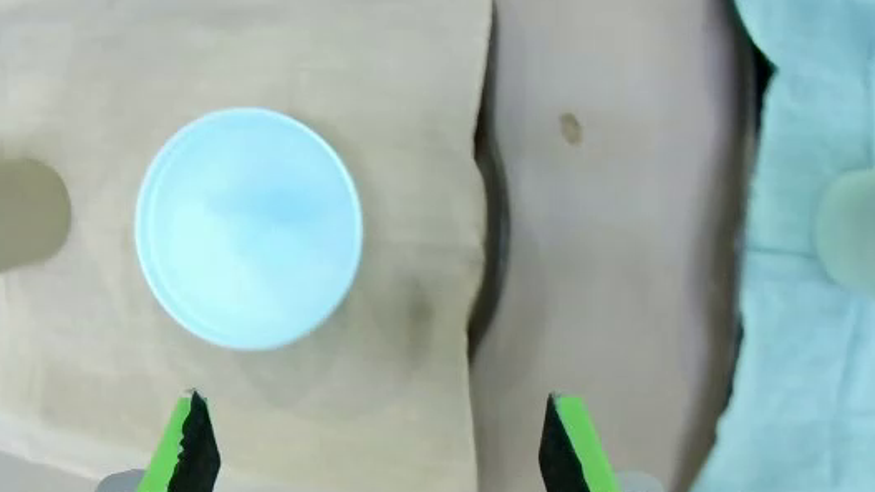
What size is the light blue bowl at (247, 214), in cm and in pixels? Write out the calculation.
Real size ≈ 11.3 cm
Edge pixels: (248, 108), (248, 348)
Apparent size = 348 - 108 = 240 px
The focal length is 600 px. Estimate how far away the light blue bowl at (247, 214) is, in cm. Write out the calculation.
Depth = focal length * real size / apparent size = 600 * 11.3 / 240 = 28.2 cm
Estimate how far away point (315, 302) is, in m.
0.273
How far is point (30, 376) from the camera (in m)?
0.364
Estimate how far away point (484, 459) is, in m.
0.327
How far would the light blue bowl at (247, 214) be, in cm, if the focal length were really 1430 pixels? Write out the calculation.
Depth = focal length * real size / apparent size = 1430 * 11.3 / 240 = 67.3 cm
